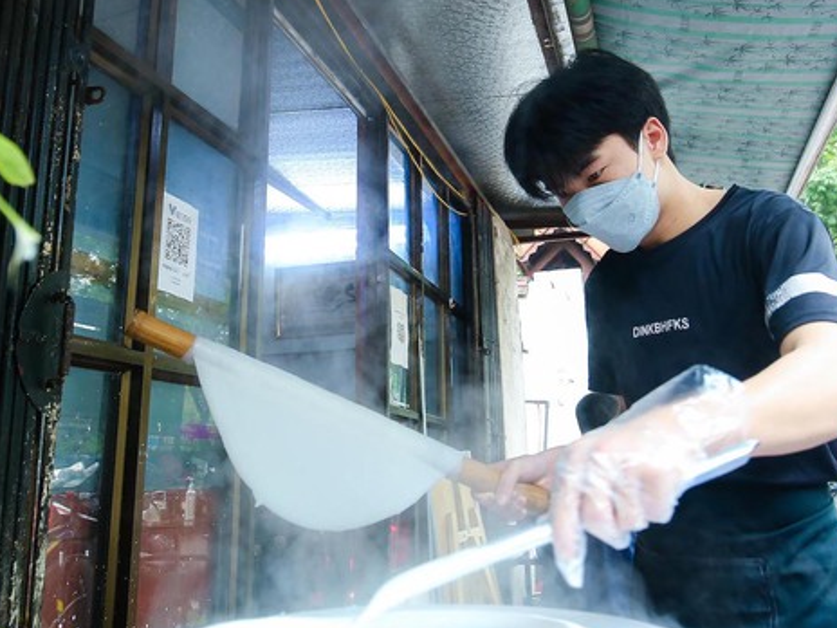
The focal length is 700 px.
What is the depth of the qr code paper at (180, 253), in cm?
212.7
